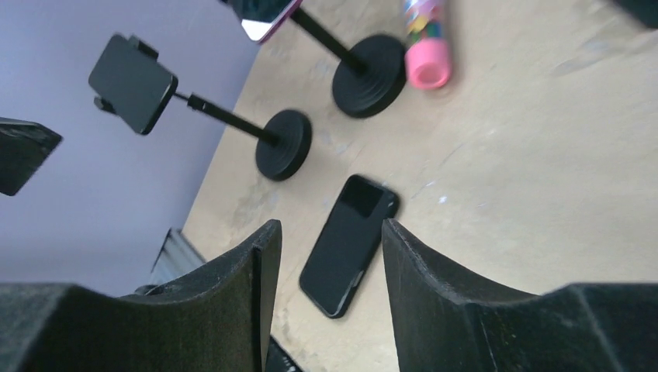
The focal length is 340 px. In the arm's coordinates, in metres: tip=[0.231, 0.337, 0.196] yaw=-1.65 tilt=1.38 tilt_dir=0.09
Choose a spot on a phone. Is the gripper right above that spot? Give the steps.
Phone: pixel (366, 204)
Going straight down, the gripper lands at: (482, 277)
Offset right in the picture ≈ -0.102 m
Offset up in the picture ≈ 0.087 m
Picture right, in the arm's axes = (cos(yaw), sin(yaw)) = (cos(-1.65), sin(-1.65)) = (-0.079, -0.997)
Picture up, in the arm's axes = (-sin(yaw), cos(yaw)) = (0.997, -0.079)
Move = offset right * picture right + offset up * picture up = -0.102 * (-0.079, -0.997) + 0.087 * (0.997, -0.079) = (0.095, 0.095) m
New position = tip + move = (0.231, 0.337) + (0.095, 0.095) = (0.326, 0.432) m
Length of the move = sqrt(0.095^2 + 0.095^2) = 0.134 m
Lined up (within 0.02 m)? 0.134 >= 0.02, so no
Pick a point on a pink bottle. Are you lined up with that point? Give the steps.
Pink bottle: pixel (428, 53)
Going straight down, the gripper lands at: (482, 277)
Offset right in the picture ≈ 0.002 m
Offset up in the picture ≈ 0.209 m
Picture right, in the arm's axes = (cos(yaw), sin(yaw)) = (cos(-1.65), sin(-1.65)) = (-0.079, -0.997)
Picture up, in the arm's axes = (-sin(yaw), cos(yaw)) = (0.997, -0.079)
Move = offset right * picture right + offset up * picture up = 0.002 * (-0.079, -0.997) + 0.209 * (0.997, -0.079) = (0.208, -0.019) m
New position = tip + move = (0.231, 0.337) + (0.208, -0.019) = (0.439, 0.318) m
Length of the move = sqrt(0.208^2 + (-0.019)^2) = 0.209 m
Lined up (within 0.02 m)? 0.209 >= 0.02, so no
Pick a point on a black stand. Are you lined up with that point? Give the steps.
Black stand: pixel (371, 74)
Going straight down, the gripper lands at: (482, 277)
Offset right in the picture ≈ -0.078 m
Offset up in the picture ≈ 0.246 m
Picture right, in the arm's axes = (cos(yaw), sin(yaw)) = (cos(-1.65), sin(-1.65)) = (-0.079, -0.997)
Picture up, in the arm's axes = (-sin(yaw), cos(yaw)) = (0.997, -0.079)
Move = offset right * picture right + offset up * picture up = -0.078 * (-0.079, -0.997) + 0.246 * (0.997, -0.079) = (0.251, 0.058) m
New position = tip + move = (0.231, 0.337) + (0.251, 0.058) = (0.482, 0.395) m
Length of the move = sqrt(0.251^2 + 0.058^2) = 0.258 m
Lined up (within 0.02 m)? 0.258 >= 0.02, so no
